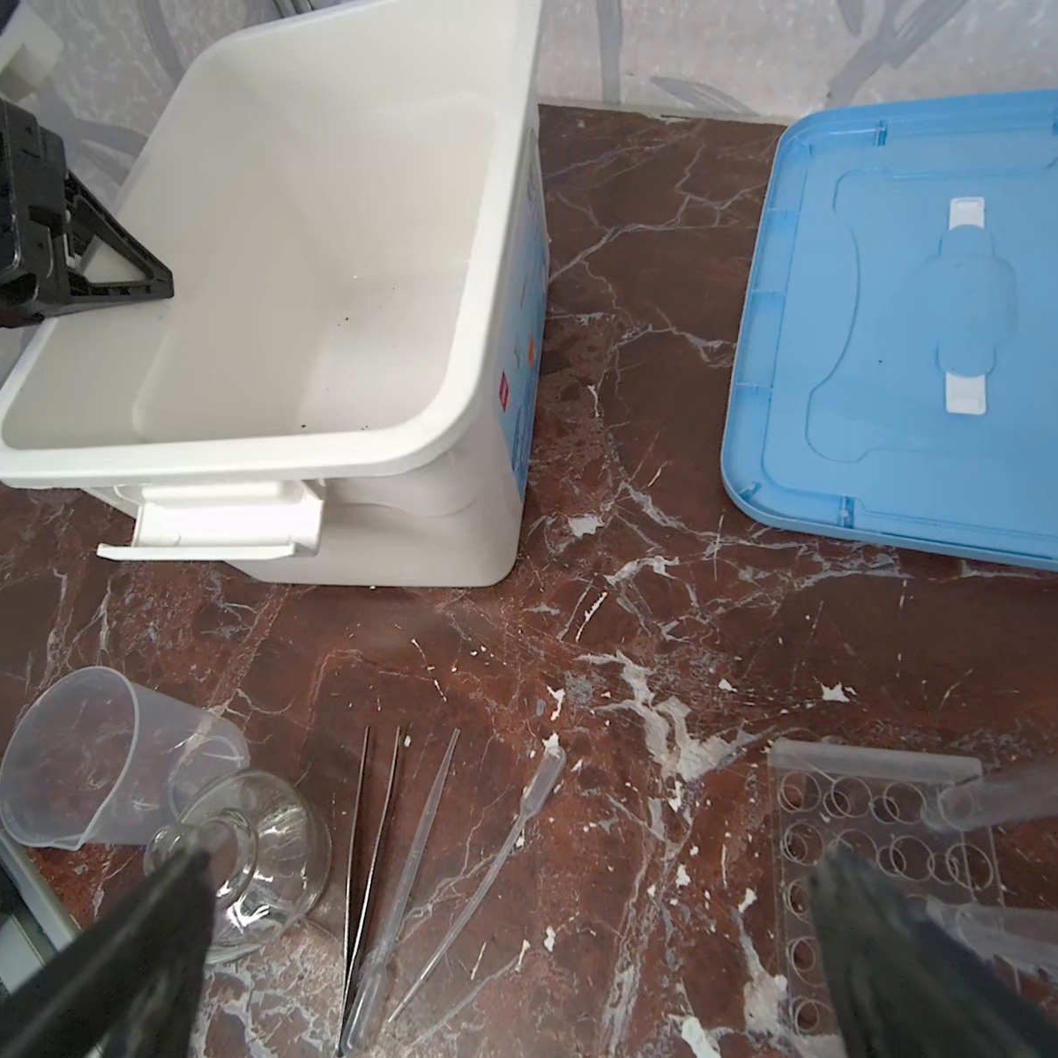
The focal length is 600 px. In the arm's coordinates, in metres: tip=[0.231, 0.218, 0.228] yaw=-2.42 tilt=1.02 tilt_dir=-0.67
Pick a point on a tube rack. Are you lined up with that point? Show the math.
Tube rack: pixel (872, 817)
Where the gripper would land, going straight down: (628, 891)
Error right in the image ≈ 0.110 m
Error up in the image ≈ 0.025 m
Image right, in the arm's axes = (cos(yaw), sin(yaw)) = (cos(-2.42), sin(-2.42)) = (-0.751, -0.661)
Image up, in the arm's axes = (-sin(yaw), cos(yaw)) = (0.661, -0.751)
Move = error right × image right + error up × image up = 0.110 × (-0.751, -0.661) + 0.025 × (0.661, -0.751) = (-0.066, -0.091) m
Target = tip + move = (0.231, 0.218) + (-0.066, -0.091) = (0.165, 0.127) m
Length of the move = √((-0.066)² + (-0.091)²) = 0.112 m
Lined up (within 0.02 m)? 0.112 ≥ 0.02, so no
